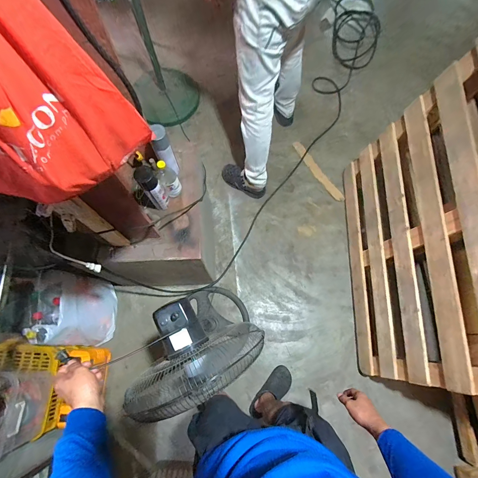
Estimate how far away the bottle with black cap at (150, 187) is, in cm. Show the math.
Endpoints: (137, 166), (166, 208)
Actual span ≈ 18.4 cm
Span in the image = √((166 − 137)² + (208 − 166)²) = 51 px
Focal length ≈ 260 px
Distance = focal length × actual span ÷ span in the image = 260 × 18.4 ÷ 51 = 93.8 cm
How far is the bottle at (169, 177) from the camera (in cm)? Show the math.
Endpoints: (158, 160), (177, 197)
Actual span ≈ 15.1 cm
Span in the image = √((177 − 158)² + (197 − 160)²) = 42 px
Distance = focal length × actual span ÷ span in the image = 260 × 15.1 ÷ 42 = 93.5 cm
